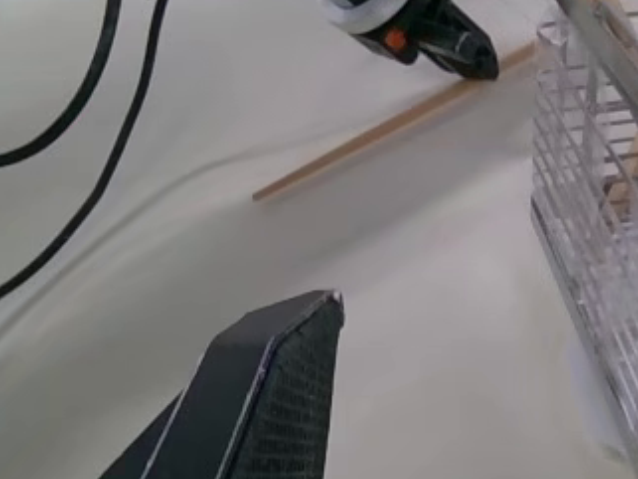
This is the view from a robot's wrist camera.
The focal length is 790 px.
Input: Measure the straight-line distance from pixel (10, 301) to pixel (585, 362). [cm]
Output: ~25.8 centimeters
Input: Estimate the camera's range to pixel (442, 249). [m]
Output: ~0.366 meters
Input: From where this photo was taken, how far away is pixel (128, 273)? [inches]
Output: ~15.1 inches
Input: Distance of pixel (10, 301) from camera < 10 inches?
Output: nope
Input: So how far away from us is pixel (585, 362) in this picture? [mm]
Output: ~301 millimeters
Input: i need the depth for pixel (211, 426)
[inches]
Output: ~2.6 inches
